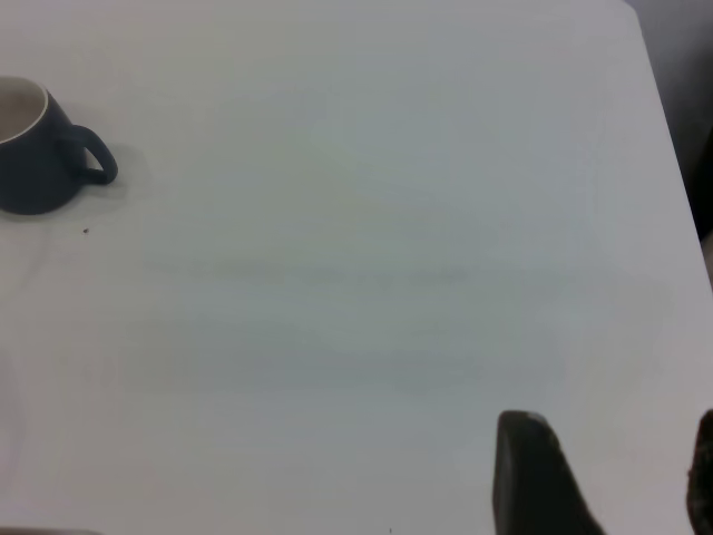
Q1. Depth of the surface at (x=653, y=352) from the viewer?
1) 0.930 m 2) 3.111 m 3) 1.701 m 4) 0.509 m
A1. 4

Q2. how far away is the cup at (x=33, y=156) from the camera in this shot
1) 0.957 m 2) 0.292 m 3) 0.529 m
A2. 3

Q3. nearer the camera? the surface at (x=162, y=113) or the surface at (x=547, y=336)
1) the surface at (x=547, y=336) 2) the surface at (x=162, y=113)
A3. 1

